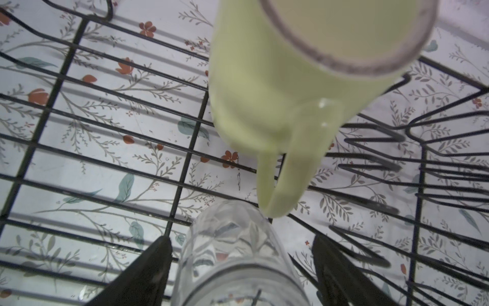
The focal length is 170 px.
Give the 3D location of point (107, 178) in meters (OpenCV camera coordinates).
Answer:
(-0.119, 0.023, 0.150)

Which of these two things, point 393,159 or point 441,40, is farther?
point 441,40

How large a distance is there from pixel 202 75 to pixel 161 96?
0.044 m

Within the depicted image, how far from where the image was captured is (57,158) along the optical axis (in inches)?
5.74

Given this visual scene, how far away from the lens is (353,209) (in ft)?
0.600

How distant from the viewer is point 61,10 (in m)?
0.157

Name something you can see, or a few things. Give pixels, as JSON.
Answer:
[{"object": "small clear glass", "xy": [238, 254]}]

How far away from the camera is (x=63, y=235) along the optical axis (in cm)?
14.2

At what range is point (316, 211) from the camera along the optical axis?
0.176m

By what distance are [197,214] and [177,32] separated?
16.8 cm

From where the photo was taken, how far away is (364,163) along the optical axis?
190mm

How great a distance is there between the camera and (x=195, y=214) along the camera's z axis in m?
0.158

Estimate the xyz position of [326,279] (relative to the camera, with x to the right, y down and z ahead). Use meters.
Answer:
(0.044, 0.063, 0.089)

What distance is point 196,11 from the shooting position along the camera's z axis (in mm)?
178

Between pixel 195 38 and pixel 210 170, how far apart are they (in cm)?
12.7

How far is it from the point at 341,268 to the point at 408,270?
0.628ft

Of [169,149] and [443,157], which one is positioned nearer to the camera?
[169,149]
